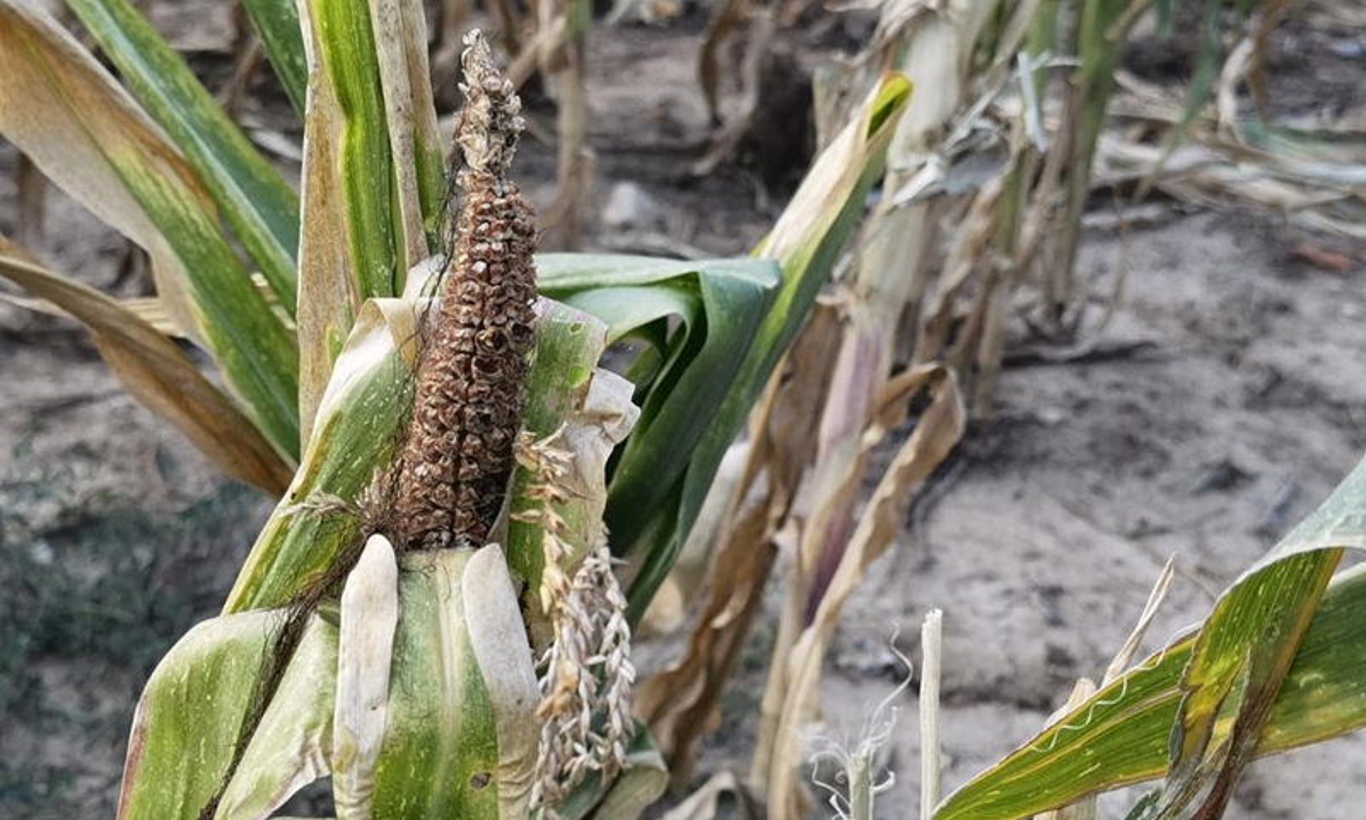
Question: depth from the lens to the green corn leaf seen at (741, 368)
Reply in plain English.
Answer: 64.7cm.

